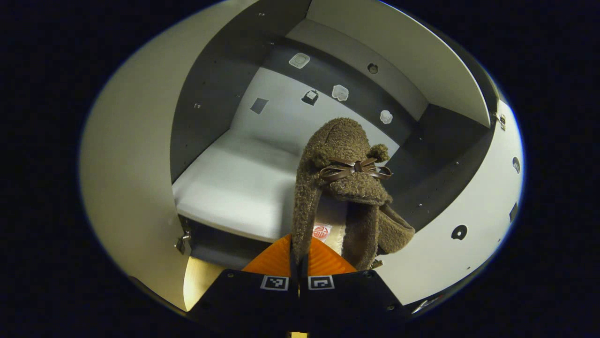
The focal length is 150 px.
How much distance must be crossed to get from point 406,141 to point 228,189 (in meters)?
0.518

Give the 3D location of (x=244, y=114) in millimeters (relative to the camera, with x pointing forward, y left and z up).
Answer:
(313, 127, 149)

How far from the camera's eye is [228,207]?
16.9 centimetres

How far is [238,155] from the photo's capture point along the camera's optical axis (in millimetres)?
272

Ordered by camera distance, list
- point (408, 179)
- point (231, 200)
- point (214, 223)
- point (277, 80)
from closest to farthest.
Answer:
point (214, 223), point (231, 200), point (277, 80), point (408, 179)

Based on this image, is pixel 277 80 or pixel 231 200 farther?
pixel 277 80

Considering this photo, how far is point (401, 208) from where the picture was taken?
0.334 meters

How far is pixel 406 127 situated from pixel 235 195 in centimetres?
49.9

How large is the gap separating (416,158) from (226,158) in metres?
0.486

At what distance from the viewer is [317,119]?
342 millimetres

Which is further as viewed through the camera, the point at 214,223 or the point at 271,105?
the point at 271,105

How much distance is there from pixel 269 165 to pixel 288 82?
210 mm

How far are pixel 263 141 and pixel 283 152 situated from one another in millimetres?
61

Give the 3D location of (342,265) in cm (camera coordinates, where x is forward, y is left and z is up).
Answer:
(7.8, -2.9, -7.2)

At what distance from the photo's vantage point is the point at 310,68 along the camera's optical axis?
10.04 inches

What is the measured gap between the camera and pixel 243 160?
0.267 meters

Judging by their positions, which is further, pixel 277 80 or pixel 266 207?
pixel 277 80

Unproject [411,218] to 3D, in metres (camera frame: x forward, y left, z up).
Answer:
(0.286, -0.288, -0.140)

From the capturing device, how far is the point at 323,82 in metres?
0.279

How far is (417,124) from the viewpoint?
359mm

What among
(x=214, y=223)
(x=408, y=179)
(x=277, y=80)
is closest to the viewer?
(x=214, y=223)

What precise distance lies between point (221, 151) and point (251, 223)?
0.547 ft

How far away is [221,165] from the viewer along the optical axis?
0.223 metres
